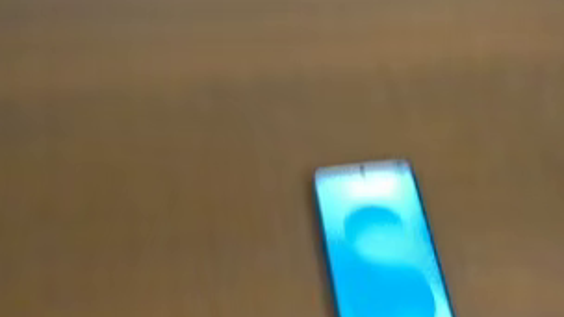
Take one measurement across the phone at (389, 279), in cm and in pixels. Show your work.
Real size ~ 7.4 cm
Edges: (334, 291), (440, 270)
Size in pixels = sqrt((440 - 334)**2 + (291 - 270)**2) = 108 px
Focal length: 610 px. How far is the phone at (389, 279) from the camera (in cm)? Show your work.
Depth = focal length * real size / size in pixels = 610 * 7.4 / 108 = 41.8 cm
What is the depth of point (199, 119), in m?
0.462
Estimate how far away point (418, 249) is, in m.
0.417
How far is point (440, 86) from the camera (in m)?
0.503
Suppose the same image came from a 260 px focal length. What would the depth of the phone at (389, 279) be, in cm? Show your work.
Depth = focal length * real size / size in pixels = 260 * 7.4 / 108 = 17.8 cm
